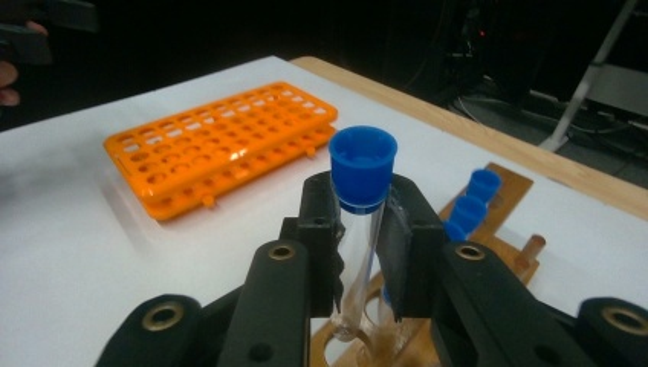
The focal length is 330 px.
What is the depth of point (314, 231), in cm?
7.3
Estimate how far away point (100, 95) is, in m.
0.996
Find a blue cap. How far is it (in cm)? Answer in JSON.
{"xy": [362, 149], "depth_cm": 7.2}
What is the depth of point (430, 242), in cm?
7.4
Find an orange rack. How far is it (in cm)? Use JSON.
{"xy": [194, 153], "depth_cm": 33.8}
